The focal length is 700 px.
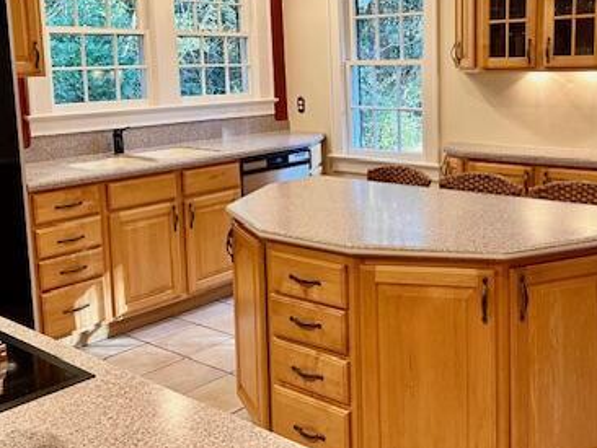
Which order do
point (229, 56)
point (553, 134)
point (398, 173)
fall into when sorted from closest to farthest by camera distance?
point (398, 173) < point (553, 134) < point (229, 56)

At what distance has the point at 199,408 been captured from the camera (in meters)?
1.16

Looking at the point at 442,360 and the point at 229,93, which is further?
the point at 229,93

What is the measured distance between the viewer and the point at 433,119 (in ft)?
15.1

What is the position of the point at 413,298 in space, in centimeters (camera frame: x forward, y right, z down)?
(209, 34, 22)

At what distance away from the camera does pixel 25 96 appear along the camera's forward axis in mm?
3974

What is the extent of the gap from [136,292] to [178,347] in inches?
15.8

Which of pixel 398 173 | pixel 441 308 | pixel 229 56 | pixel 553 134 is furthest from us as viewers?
pixel 229 56

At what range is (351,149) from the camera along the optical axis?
5.18 metres

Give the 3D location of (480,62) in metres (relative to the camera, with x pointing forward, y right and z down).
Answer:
(3.98, 1.07, -0.95)

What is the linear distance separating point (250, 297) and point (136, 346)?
1557 mm

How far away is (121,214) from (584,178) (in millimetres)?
2460

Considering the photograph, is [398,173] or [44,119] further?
[44,119]

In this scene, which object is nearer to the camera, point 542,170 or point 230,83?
point 542,170

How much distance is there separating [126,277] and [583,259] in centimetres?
258

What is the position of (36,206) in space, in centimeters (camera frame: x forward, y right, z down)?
(351, -124, -10)

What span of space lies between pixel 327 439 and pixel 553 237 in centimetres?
97

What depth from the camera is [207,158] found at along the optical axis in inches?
163

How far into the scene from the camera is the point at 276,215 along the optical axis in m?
2.51

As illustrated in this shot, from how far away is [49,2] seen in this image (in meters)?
4.14

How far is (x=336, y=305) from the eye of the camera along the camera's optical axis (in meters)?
2.21

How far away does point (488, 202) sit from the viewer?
261 cm

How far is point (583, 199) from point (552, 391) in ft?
2.99
